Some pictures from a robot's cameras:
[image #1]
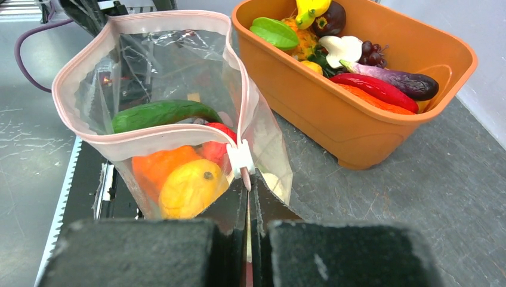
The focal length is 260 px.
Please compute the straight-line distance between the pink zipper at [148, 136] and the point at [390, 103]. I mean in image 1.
About 40.0 centimeters, straight-line.

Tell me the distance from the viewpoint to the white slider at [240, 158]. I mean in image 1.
11.6 centimeters.

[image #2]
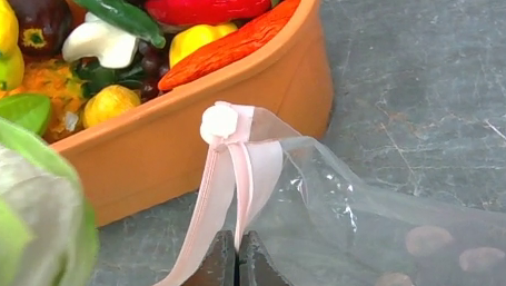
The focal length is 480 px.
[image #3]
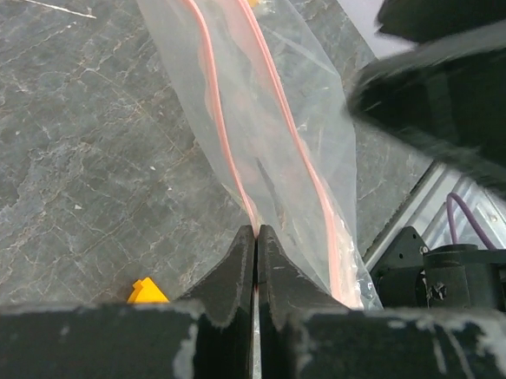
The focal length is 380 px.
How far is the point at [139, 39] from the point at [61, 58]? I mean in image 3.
Looks like 7.9 centimeters.

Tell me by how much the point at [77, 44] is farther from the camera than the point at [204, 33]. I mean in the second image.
Around 7.5 centimeters deeper.

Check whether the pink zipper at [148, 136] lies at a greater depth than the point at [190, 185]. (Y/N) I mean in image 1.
N

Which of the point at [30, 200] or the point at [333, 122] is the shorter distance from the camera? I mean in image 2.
It's the point at [30, 200].

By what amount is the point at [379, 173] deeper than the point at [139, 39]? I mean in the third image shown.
About 11.4 centimeters further away.

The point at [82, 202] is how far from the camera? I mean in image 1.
Estimated at 41.2 centimeters.

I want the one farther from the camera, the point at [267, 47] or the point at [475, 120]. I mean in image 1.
It would be the point at [475, 120].

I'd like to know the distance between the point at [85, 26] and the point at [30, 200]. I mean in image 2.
My estimate is 42.4 centimeters.

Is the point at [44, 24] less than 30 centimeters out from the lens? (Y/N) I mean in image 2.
N

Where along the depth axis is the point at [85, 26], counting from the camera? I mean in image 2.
The depth is 50.6 centimeters.

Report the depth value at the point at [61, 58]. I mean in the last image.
Estimated at 33.4 centimeters.

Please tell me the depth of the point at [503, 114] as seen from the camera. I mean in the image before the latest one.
Its depth is about 42.4 centimeters.

